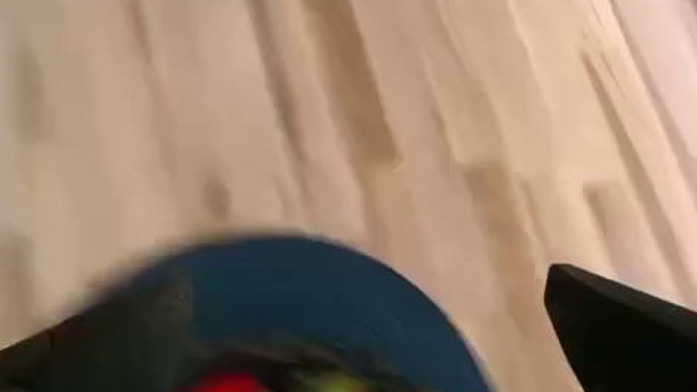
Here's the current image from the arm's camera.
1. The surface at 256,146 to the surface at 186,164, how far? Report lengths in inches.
I get 2.4 inches.
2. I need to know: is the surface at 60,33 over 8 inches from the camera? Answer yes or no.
Yes.
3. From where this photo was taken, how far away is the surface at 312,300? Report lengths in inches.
14.7 inches, roughly.
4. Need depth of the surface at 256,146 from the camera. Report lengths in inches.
The surface at 256,146 sits about 15.9 inches away.
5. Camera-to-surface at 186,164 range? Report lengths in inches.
About 15.7 inches from the camera.
